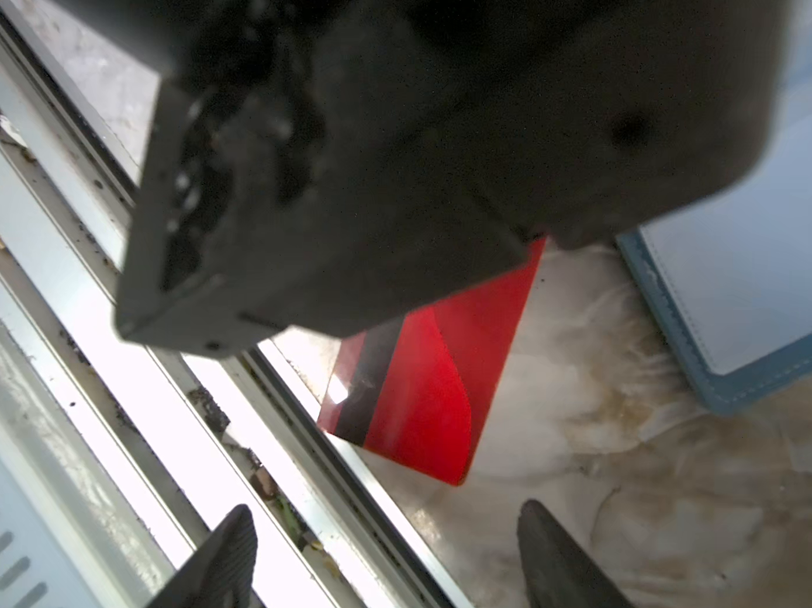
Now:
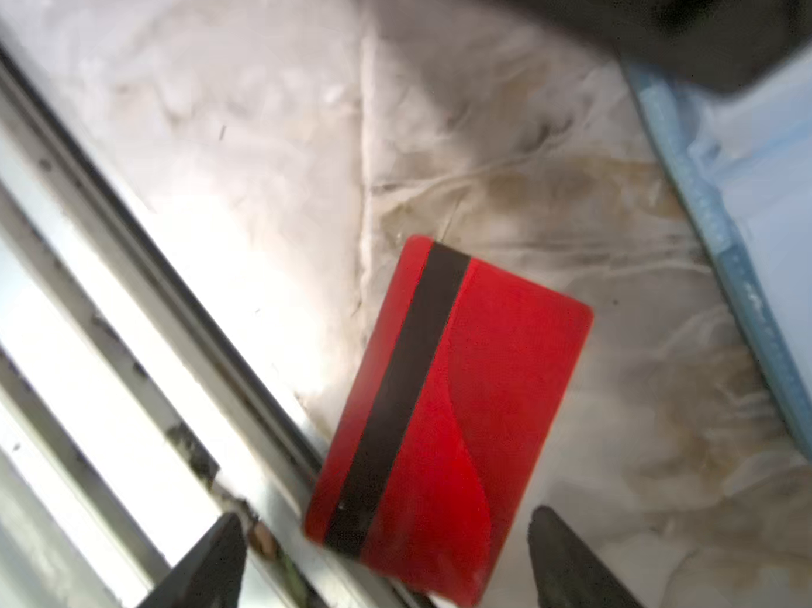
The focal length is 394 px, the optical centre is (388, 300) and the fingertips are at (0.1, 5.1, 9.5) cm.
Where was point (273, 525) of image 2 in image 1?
[272, 470]
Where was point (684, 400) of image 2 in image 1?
[602, 360]
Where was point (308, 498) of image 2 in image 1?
[302, 452]
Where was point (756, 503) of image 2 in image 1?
[668, 446]
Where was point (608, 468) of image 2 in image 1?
[543, 416]
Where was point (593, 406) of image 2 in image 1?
[529, 365]
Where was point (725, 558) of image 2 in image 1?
[643, 494]
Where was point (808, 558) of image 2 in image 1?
[715, 493]
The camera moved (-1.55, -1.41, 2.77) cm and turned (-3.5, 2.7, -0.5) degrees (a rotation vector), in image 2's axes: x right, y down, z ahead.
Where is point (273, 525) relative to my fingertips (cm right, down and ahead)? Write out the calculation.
Same point in image 1: (272, 470)
Lens distortion: small
With the camera's turn undone = (272, 470) rotated by (3.5, -2.7, 0.5) degrees = (253, 443)
Disparity in y = 443 - 525 = -82 px
Pixels from centre = 443 - 300 = 143 px
Depth = (focal length × move down - pixels from centre × move ahead) / disparity = (394 × (-1.41) - 143 × 2.77) / (-82) = (-555.54 - 396.11) / (-82) = -951.65 / (-82) = 11.6 cm
Right of the camera ≈ -3.4 cm
Down from the camera ≈ 6.2 cm
From the fingertips = (right, down, depth) - fingertips = (-3.4, 6.2, 11.6) - (0.1, 5.1, 9.5) = (-3.5, 1.1, 2.1) cm
Between the fingers? no
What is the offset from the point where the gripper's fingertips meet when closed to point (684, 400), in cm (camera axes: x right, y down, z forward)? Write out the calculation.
Same point in image 1: (602, 360)
Lens distortion: small
With the camera's turn undone = (602, 360) rotated by (3.5, -2.7, 0.5) degrees = (577, 336)
Disparity in x = 577 - 684 = -107 px
Pixels from centre = 577 - 388 = 189 px
Depth = (focal length × move right - pixels from centre × move ahead) / disparity = (394 × (-1.55) - 189 × 2.77) / (-107) = (-610.7 - 523.53) / (-107) = -1134.23 / (-107) = 10.6 cm
Right of the camera = (x - centre x) × depth / focal length = (684 - 388) × 10.6 / 394 = 8.0 cm
Down from the camera = (y - centre y) × depth / focal length = (400 - 300) × 10.6 / 394 = 2.7 cm
From the fingertips = (right, down, depth) - fingertips = (8.0, 2.7, 10.6) - (0.1, 5.1, 9.5) = (7.9, -2.4, 1.1) cm
Between the fingers? no
